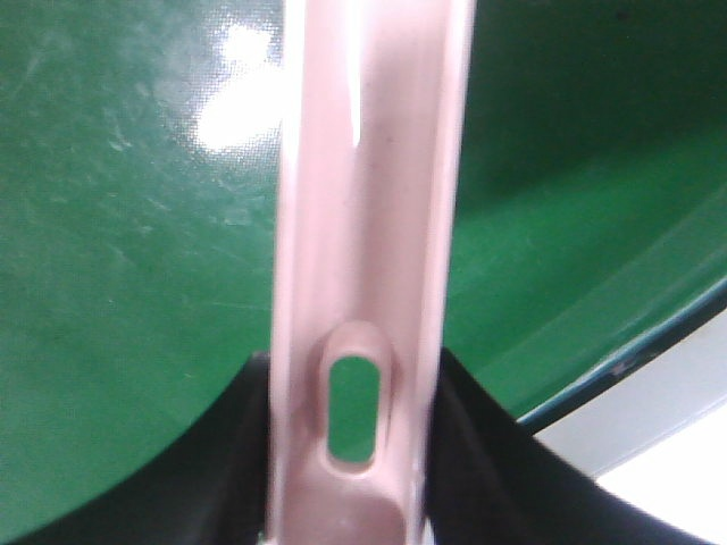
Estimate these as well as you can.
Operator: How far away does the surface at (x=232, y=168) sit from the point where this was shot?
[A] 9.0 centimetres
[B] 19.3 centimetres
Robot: B
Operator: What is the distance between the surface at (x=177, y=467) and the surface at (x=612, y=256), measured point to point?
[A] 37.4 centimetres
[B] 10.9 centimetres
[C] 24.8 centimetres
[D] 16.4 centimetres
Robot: D
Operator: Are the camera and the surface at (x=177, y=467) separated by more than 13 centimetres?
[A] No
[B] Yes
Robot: A
